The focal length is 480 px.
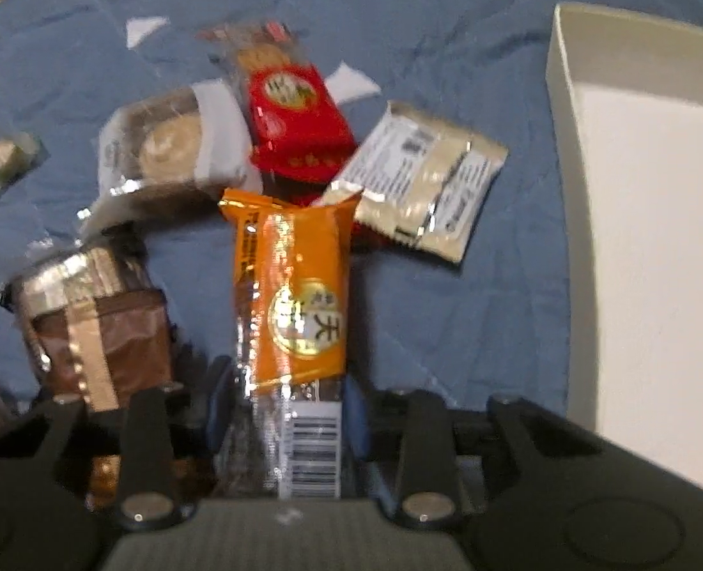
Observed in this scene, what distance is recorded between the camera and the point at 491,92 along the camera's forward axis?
233 mm

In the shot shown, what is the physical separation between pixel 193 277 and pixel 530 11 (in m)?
0.256

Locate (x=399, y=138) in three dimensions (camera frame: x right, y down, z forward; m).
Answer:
(0.024, -0.068, 0.215)

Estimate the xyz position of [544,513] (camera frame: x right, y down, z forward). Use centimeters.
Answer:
(2.7, 3.1, 5.6)

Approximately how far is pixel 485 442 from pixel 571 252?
0.131m

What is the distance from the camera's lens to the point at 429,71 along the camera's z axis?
244 millimetres

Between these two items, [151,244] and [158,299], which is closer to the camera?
[158,299]

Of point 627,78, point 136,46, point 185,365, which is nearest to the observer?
point 185,365

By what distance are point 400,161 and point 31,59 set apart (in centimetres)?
30.6

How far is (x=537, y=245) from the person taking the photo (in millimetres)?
198

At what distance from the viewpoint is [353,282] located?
0.664 ft

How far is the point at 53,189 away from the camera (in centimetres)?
22.9

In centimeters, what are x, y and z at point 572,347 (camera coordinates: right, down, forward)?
(8.7, 2.5, 17.2)

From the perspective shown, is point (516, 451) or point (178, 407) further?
point (178, 407)

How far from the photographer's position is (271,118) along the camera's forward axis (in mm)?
207

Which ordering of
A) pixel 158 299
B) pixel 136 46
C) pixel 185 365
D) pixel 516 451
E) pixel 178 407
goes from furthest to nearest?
pixel 136 46, pixel 185 365, pixel 158 299, pixel 178 407, pixel 516 451

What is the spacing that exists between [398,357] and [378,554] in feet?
0.444

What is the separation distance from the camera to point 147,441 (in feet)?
0.238

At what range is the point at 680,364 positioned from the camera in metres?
0.164

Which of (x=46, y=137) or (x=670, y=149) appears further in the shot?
(x=46, y=137)

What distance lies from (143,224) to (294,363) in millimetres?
137

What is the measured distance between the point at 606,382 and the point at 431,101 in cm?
16.2

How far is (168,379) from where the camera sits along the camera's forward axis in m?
0.161
